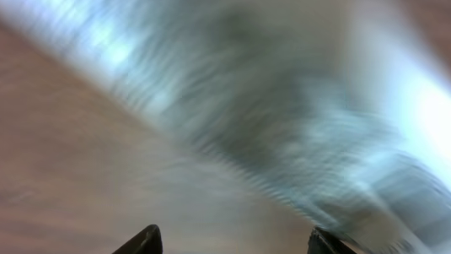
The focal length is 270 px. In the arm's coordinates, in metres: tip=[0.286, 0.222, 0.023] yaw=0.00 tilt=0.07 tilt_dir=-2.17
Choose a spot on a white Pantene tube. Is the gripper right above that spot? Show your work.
White Pantene tube: pixel (287, 78)
Spot straight below the gripper: (236, 186)
Error right in the image ≈ 0.018 m
Error up in the image ≈ 0.049 m
Image right, in the arm's axes = (cos(yaw), sin(yaw)) = (cos(0.00), sin(0.00)) = (1.000, 0.000)
Image up, in the arm's axes = (-sin(yaw), cos(yaw)) = (0.000, 1.000)
Move = error right · image right + error up · image up = 0.018 · (1.000, 0.000) + 0.049 · (0.000, 1.000) = (0.018, 0.049) m
New position = tip + move = (0.286, 0.222) + (0.018, 0.049) = (0.304, 0.271) m
Length of the move = √(0.018² + 0.049²) = 0.052 m
Lined up (within 0.02 m)? 0.052 ≥ 0.02, so no
